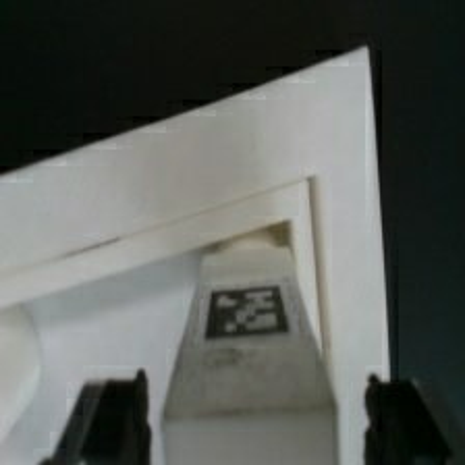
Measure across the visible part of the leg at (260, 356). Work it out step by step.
Real span ~ 3.0 cm
Endpoints: (177, 356), (320, 356)
Apparent span = 320 - 177 = 143 px
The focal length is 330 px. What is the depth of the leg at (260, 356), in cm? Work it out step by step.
Depth = focal length * real span / apparent span = 330 * 3.0 / 143 = 6.9 cm
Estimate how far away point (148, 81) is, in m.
0.138
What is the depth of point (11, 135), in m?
0.142
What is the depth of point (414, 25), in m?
0.132
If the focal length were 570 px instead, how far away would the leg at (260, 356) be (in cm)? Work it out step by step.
Depth = focal length * real span / apparent span = 570 * 3.0 / 143 = 12.0 cm
